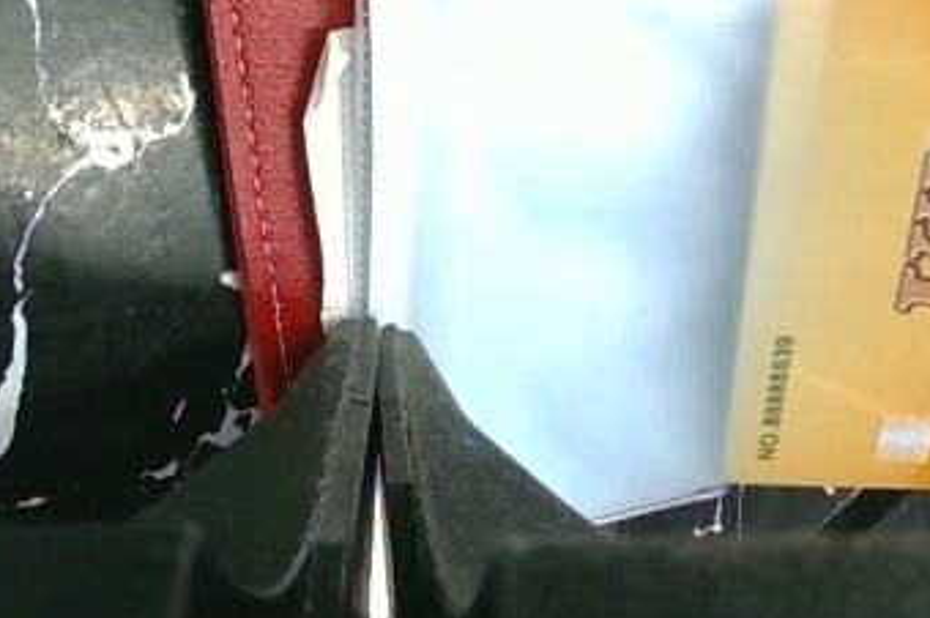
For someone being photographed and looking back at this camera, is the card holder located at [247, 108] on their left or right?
right
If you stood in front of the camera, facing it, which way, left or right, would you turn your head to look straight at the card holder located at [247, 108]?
right
